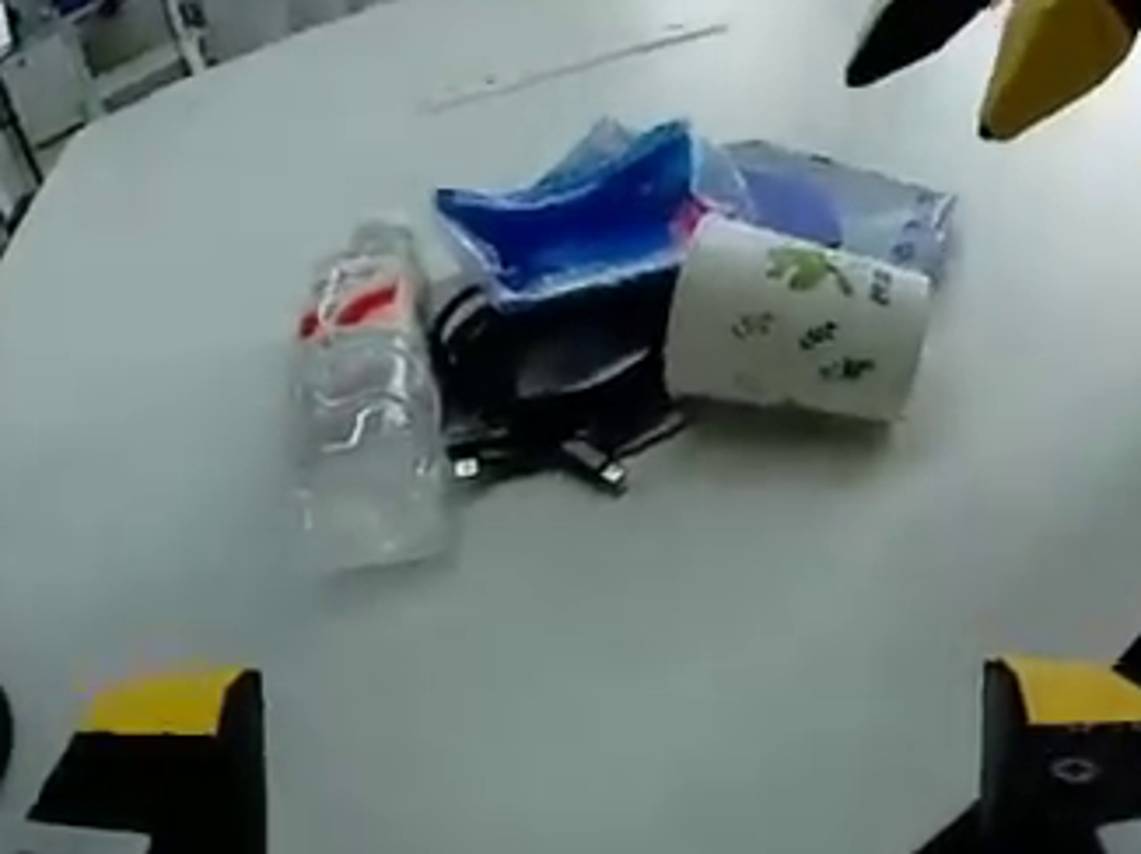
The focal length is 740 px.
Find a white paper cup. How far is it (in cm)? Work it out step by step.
Pixel: (792, 323)
Edges: (674, 299), (917, 365)
Span in the image = √((917 - 674)² + (365 - 299)²) = 252 px
Real span ≈ 8.2 cm
Distance = focal length × real span / span in the image = 740 × 8.2 / 252 = 24.1 cm
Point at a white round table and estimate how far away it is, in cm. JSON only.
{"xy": [635, 673], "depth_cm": 19.8}
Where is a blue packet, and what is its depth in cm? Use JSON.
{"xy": [600, 201], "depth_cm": 32.2}
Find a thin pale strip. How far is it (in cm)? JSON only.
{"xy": [572, 57], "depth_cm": 62.4}
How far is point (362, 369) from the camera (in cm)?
24.1
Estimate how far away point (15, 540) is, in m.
0.258
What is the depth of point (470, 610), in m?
0.221
